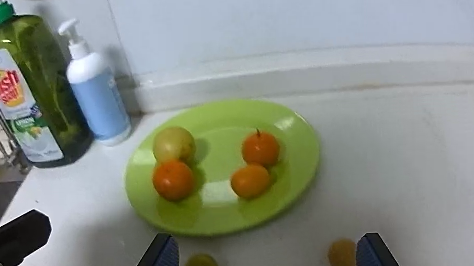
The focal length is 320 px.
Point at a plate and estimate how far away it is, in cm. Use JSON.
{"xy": [211, 211], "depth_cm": 30.7}
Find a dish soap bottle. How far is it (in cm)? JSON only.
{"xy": [92, 83], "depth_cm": 36.4}
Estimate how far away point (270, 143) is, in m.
0.33
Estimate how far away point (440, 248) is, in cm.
24.7
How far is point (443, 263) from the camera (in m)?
0.24
